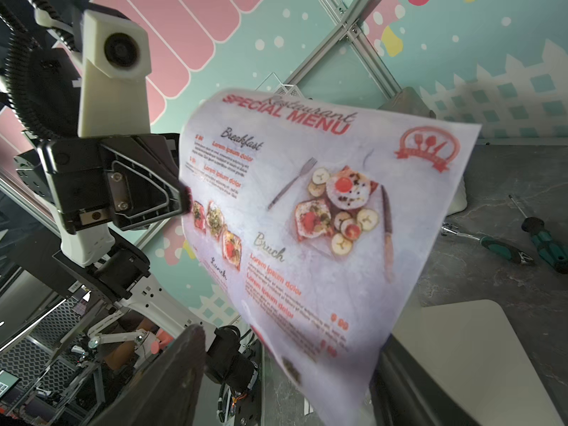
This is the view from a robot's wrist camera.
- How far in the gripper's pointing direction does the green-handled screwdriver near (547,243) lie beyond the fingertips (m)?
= 0.190
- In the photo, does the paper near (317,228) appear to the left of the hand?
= no
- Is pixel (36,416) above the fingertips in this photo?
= no
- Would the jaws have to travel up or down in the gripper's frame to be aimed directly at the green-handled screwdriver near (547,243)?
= down
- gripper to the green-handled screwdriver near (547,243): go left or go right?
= right
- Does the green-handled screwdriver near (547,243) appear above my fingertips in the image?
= yes
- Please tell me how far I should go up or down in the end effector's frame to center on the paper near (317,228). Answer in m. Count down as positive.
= -0.041
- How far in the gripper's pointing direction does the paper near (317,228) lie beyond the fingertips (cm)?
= 1.4
